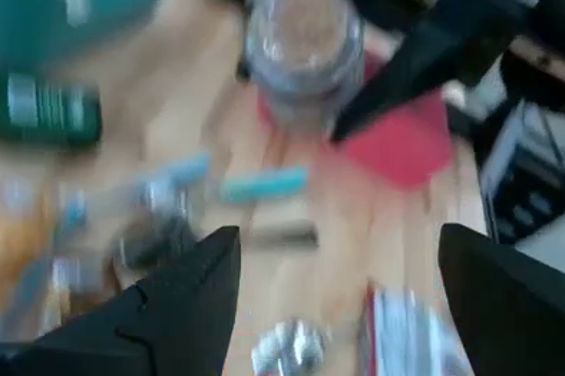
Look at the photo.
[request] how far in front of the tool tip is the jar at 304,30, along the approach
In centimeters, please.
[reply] 5.3 centimeters
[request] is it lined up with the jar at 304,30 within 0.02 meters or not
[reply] no
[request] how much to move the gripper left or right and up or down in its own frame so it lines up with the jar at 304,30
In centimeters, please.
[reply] left: 0.9 centimeters, up: 4.4 centimeters
